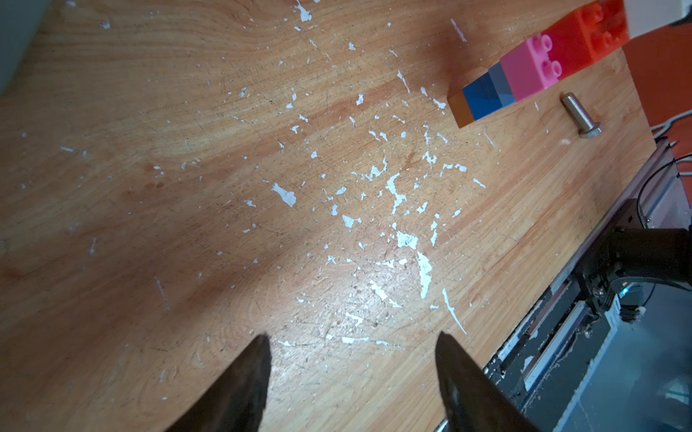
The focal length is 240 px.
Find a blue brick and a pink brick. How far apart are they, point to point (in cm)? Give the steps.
Blue brick: pixel (501, 83), depth ≈ 18.4 cm
Pink brick: pixel (532, 72), depth ≈ 15.7 cm
Offset across the image ≈ 0.7 cm
Depth offset = 18.4 - 15.7 = 2.7 cm
Distance = sqrt(offset across the image^2 + depth offset^2) = sqrt(0.7^2 + 2.7^2) = 2.8 cm
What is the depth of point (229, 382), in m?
0.069
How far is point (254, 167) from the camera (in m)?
0.174
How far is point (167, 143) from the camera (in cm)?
15.5
